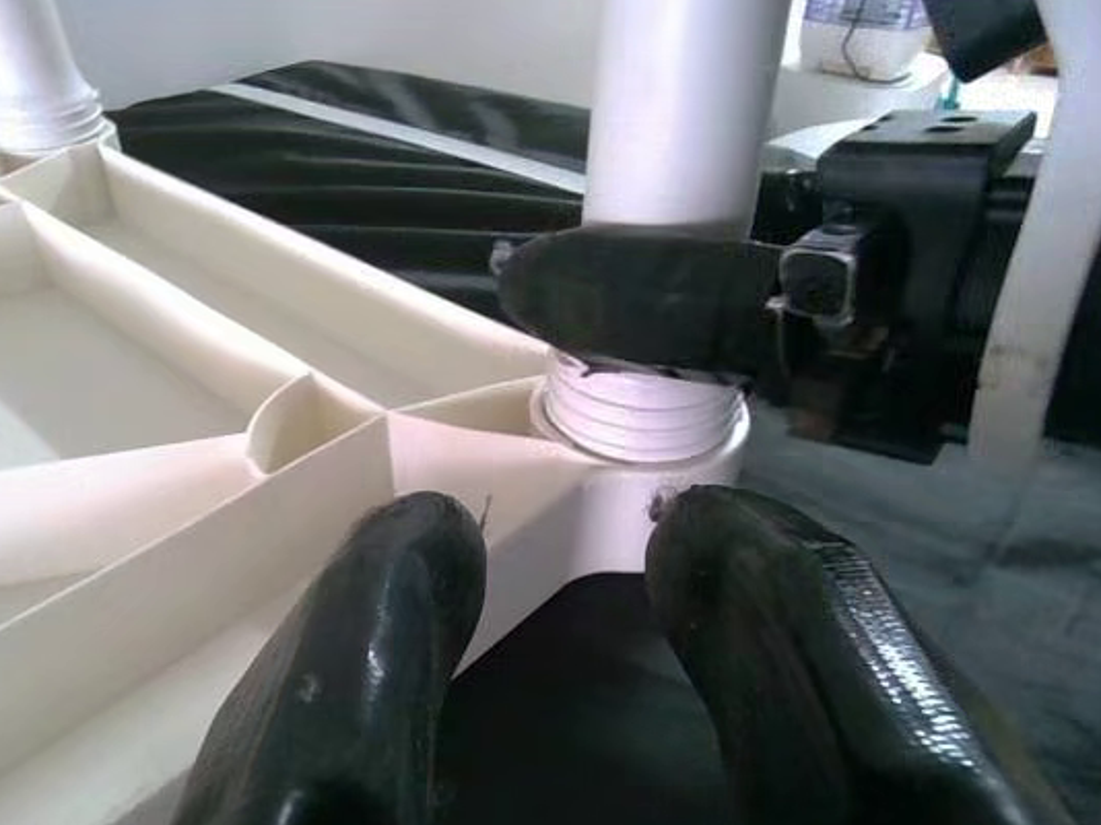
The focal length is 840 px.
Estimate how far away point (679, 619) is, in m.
0.095
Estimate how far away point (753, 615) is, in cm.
7.4
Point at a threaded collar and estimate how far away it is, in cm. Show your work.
Location: (640, 405)
Edge pixels: (535, 398), (721, 432)
Apparent size = sqrt((721 - 535)^2 + (432 - 398)^2) = 189 px
Real size ≈ 4.4 cm
Depth = focal length * real size / apparent size = 840 * 4.4 / 189 = 19.6 cm
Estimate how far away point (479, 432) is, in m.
0.196
